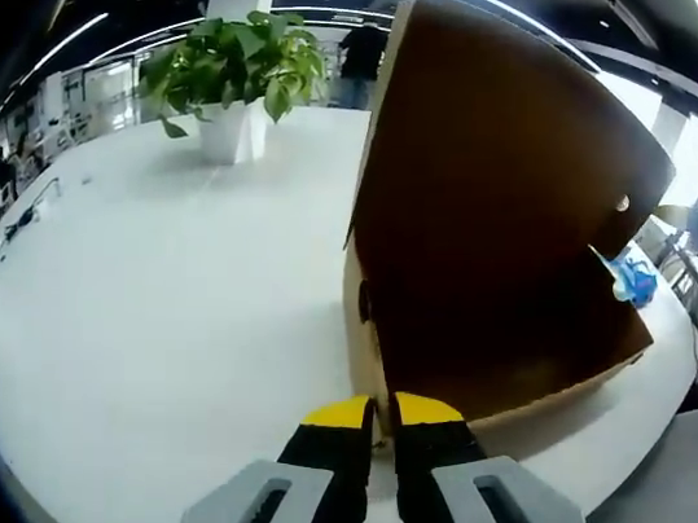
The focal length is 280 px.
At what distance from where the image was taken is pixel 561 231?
7.84 inches

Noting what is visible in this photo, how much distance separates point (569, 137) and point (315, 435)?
0.750 ft

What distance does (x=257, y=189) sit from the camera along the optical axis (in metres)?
0.408

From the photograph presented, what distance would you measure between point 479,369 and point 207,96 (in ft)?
1.721

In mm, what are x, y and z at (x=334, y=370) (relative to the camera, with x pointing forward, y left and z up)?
(207, 13, -87)

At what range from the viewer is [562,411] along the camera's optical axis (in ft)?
0.571

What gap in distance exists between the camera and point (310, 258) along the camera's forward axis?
11.90 inches

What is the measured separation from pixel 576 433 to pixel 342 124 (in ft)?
2.808

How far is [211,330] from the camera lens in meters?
0.221

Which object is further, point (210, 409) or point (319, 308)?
point (319, 308)

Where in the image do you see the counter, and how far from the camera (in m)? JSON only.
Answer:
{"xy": [153, 303], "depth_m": 0.231}

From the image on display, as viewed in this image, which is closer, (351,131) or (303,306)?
(303,306)

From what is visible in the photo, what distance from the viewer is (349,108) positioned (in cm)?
251.1

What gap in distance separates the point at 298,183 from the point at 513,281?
1.138 ft

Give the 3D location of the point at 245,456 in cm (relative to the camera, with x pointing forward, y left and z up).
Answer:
(14.7, 7.8, -13.4)

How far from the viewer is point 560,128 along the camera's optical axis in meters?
0.128

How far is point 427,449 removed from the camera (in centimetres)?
6.4

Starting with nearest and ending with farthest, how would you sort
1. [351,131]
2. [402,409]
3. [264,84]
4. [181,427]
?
[402,409]
[181,427]
[264,84]
[351,131]
